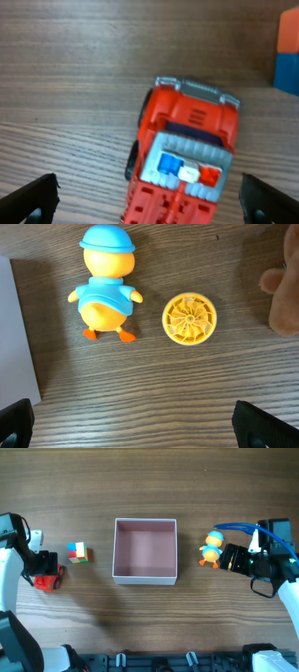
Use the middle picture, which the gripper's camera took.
Point (134, 336) or the duck at (106, 286): which one is farther away from the camera?
Answer: Point (134, 336)
Measure the duck at (106, 286) to the yellow disc at (189, 319), straight line. A rough figure will do.
Answer: 87 millimeters
Who is nearer to the camera, point (135, 418) or the yellow disc at (189, 319)?
Answer: The yellow disc at (189, 319)
Is the separation between point (164, 348) and the camera under 300 millimeters?
Answer: Yes
Depth estimate for point (230, 361), please. A rough figure will do.
Answer: 223 millimeters
